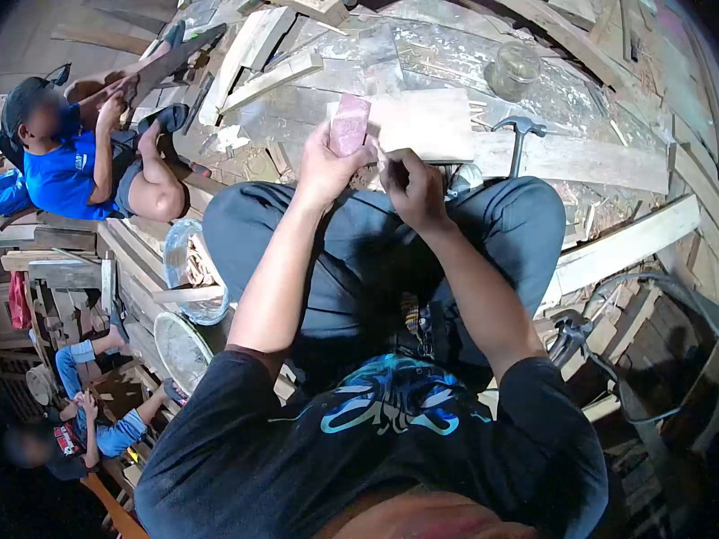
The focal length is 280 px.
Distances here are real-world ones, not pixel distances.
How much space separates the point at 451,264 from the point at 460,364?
0.570ft

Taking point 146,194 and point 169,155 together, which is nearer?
point 146,194

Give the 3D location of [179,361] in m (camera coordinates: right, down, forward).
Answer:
(-0.558, 0.293, 0.692)

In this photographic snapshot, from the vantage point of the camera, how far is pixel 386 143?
459 millimetres

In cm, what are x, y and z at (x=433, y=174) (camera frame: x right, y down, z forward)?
(9.1, -11.7, 31.6)

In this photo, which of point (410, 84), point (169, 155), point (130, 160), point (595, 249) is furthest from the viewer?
point (169, 155)

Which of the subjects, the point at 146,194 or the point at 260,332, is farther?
the point at 146,194

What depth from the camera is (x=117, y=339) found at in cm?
118.9

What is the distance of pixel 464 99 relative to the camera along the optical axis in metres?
0.40

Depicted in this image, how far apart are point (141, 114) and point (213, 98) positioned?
778 millimetres

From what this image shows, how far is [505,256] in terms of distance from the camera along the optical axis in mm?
366

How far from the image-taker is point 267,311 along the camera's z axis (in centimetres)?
33.2

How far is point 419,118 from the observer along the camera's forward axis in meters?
0.44

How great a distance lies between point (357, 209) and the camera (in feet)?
1.56

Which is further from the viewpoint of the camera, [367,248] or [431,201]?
[367,248]

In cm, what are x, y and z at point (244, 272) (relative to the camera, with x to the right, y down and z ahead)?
(-15.8, 0.5, 35.6)

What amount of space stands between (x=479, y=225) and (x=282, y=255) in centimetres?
29.4

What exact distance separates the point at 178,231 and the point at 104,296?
1.54 meters

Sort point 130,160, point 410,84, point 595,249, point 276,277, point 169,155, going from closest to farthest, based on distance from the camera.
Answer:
1. point 276,277
2. point 595,249
3. point 410,84
4. point 130,160
5. point 169,155

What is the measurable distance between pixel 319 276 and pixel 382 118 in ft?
1.02

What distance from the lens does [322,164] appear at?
0.999ft

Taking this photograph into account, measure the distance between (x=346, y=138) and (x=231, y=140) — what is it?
66.1 cm

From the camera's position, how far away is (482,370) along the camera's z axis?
42.6 centimetres
